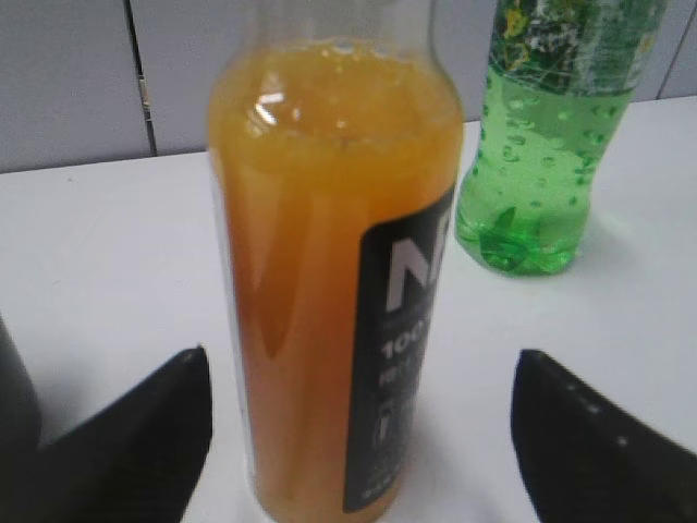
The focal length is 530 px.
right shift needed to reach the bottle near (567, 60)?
yes
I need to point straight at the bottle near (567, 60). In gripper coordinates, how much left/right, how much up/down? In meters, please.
It's 0.077 m to the right and 0.067 m up.
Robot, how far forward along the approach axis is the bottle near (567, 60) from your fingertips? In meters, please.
Around 0.111 m to go.
